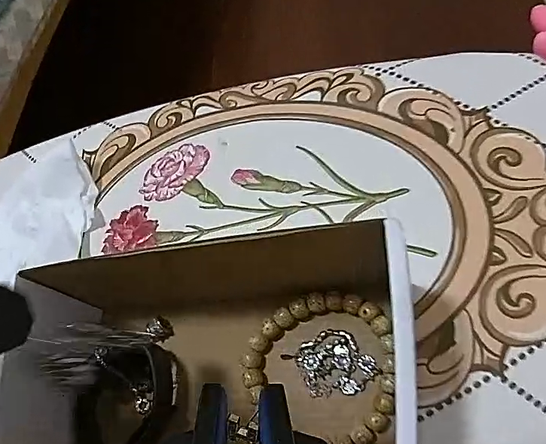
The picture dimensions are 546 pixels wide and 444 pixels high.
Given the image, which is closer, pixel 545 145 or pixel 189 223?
pixel 545 145

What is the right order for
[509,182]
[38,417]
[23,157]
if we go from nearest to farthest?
[38,417] → [509,182] → [23,157]

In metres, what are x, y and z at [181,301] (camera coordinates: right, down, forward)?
(-0.047, 0.040, 0.231)

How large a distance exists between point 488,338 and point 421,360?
0.107 feet

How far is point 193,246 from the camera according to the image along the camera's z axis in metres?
0.178

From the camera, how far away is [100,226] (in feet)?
0.954

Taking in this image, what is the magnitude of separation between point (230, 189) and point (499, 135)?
15.5 cm

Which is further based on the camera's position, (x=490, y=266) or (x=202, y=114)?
(x=202, y=114)

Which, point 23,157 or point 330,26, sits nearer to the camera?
point 23,157

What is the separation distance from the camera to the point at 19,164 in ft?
1.174

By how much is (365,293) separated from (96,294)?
136 millimetres

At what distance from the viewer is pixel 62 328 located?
22.2cm

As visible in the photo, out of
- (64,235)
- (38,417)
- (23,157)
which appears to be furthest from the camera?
(23,157)

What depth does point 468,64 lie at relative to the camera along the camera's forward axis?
0.250 metres

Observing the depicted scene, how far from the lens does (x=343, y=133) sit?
257 millimetres

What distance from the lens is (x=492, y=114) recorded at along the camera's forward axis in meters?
0.231

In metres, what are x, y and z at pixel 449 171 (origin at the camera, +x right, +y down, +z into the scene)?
(0.091, -0.028, 0.227)

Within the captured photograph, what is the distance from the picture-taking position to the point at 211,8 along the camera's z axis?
1095 millimetres

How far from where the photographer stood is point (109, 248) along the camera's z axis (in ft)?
0.921

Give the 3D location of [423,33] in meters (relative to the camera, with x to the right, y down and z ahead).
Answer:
(0.305, -0.385, 0.851)

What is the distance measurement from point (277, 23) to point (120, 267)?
0.926 metres

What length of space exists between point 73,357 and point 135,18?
1209 mm

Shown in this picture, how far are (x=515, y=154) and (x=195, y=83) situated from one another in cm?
86.6
